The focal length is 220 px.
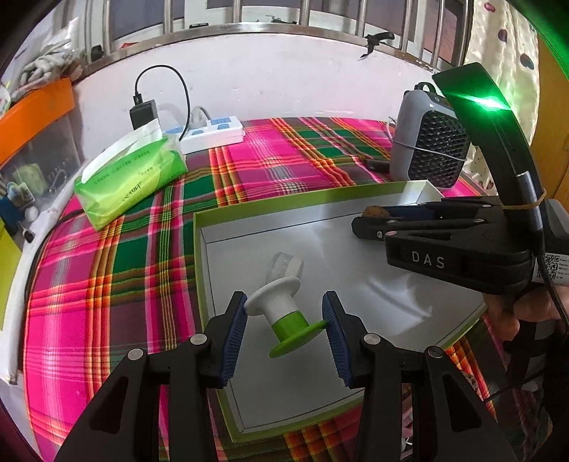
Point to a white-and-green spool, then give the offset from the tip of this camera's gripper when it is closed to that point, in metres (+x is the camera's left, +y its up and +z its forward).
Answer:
(281,312), offset (0.001, 0.001, -0.029)

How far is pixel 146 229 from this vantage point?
183 millimetres

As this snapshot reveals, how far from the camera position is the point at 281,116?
0.432 m

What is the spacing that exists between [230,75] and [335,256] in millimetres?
408

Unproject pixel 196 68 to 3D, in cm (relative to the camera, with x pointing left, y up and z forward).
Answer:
(17.1, 33.8, 30.2)

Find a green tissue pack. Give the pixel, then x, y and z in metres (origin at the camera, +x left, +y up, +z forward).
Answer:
(131,177), at (0.172, 0.072, 0.193)

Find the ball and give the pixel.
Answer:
(377, 212)

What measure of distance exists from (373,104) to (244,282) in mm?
545

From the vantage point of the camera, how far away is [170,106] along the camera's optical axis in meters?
0.341

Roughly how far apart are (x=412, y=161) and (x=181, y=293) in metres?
0.271

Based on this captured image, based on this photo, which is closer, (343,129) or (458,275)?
(458,275)

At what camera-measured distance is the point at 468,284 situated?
68 millimetres

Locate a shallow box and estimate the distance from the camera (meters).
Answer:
(199, 269), 0.125 meters

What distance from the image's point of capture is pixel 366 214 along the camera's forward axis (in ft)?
0.583

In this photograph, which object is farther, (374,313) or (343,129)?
(343,129)

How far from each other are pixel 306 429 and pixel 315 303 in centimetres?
8.5

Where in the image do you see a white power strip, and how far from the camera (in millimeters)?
(213, 133), 286 millimeters

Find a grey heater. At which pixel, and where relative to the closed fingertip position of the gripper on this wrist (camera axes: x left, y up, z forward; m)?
(430, 142), offset (-0.169, 0.150, 0.063)

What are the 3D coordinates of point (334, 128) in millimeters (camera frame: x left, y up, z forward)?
(-99, 223, 383)

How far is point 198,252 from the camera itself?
0.135 metres

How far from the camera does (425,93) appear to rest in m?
0.164

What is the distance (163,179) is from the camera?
0.688ft

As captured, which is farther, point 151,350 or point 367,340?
point 151,350
